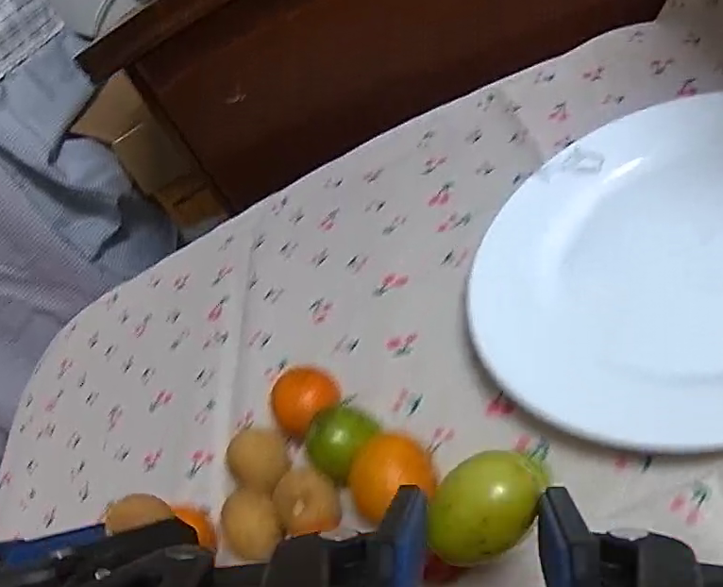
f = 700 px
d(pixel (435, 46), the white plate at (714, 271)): 28.8 centimeters
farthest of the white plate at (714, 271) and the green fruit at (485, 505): the white plate
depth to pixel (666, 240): 27.4 centimeters
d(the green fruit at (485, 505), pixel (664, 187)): 18.2 centimeters
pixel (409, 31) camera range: 46.3 centimeters
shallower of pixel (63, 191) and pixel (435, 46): pixel (435, 46)
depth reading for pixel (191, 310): 45.0 centimeters
